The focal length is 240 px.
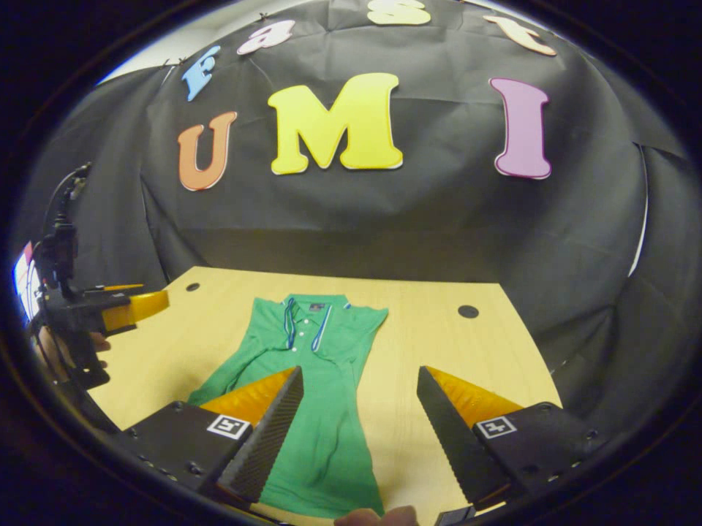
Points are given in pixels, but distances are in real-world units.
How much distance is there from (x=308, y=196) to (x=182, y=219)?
0.561 metres

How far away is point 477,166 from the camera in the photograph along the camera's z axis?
438mm

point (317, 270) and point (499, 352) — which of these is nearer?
point (499, 352)

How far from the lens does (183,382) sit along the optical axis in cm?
31.5

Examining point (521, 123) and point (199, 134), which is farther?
point (199, 134)

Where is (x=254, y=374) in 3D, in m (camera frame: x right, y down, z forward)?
(-0.180, 0.231, 0.356)

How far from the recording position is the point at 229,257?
754mm

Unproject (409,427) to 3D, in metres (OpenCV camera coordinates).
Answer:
(0.085, 0.276, 0.254)

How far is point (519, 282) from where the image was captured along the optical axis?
55.2cm

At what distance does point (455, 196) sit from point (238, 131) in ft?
2.164

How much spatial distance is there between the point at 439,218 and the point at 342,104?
16.23 inches

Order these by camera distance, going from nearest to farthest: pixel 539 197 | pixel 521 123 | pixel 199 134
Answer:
pixel 521 123, pixel 539 197, pixel 199 134

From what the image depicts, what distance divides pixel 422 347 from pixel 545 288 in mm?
431

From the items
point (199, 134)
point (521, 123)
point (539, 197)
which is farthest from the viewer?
point (199, 134)

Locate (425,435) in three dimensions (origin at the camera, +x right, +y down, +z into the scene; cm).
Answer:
(10.6, 28.5, 23.3)

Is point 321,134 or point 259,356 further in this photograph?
point 321,134

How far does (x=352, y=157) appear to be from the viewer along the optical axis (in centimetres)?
50.8

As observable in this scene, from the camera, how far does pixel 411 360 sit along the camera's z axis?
0.389m

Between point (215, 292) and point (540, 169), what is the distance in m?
0.999

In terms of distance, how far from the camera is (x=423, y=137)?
0.446m

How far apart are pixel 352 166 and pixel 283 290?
425 millimetres

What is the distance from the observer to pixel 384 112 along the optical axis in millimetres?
438

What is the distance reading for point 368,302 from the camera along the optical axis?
22.69 inches
